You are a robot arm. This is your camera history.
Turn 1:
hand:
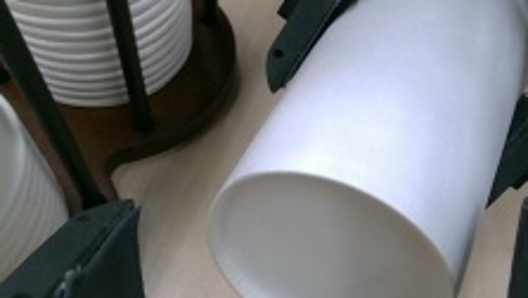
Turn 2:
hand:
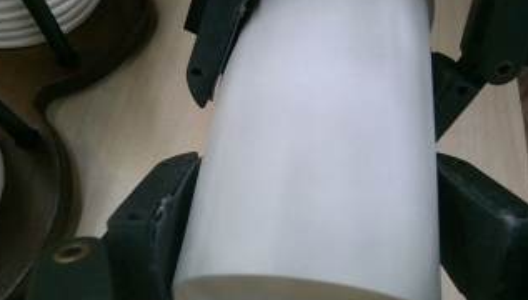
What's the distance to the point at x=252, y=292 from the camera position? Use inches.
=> 2.5 inches.
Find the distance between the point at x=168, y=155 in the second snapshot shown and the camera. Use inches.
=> 6.1 inches.
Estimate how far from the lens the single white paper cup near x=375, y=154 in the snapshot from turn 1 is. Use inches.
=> 3.7 inches.
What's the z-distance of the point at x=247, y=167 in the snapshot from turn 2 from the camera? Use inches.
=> 2.5 inches.
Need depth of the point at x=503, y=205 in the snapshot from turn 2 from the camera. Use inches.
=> 2.5 inches.
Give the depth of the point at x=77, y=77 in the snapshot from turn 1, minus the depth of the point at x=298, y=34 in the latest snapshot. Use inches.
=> 4.7 inches.
